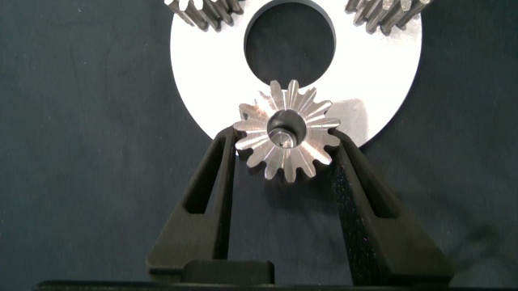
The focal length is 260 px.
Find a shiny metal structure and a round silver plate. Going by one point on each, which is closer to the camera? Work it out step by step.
Shiny metal structure: pixel (285, 124), depth: about 11.6 cm
Round silver plate: pixel (366, 81), depth: about 13.8 cm
Compare the depths: 11.6 < 13.8
Closer to the camera: shiny metal structure
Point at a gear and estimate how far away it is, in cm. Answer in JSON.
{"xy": [385, 13], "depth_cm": 11.9}
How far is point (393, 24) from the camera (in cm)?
12.6
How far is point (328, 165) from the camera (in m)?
0.102
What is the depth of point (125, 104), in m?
0.165
